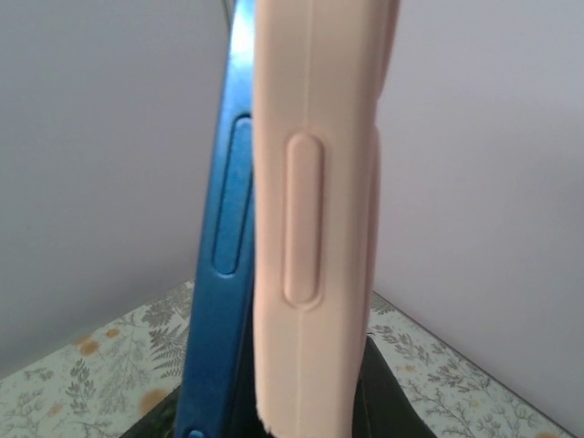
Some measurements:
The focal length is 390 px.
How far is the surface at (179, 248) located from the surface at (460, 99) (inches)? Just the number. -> 23.7
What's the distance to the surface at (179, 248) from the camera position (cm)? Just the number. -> 80.5
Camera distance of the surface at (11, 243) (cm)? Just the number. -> 63.3
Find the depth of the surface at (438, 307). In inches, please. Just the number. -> 22.4
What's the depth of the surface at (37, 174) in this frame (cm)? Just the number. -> 61.5
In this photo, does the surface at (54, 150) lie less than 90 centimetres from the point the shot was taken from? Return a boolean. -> True
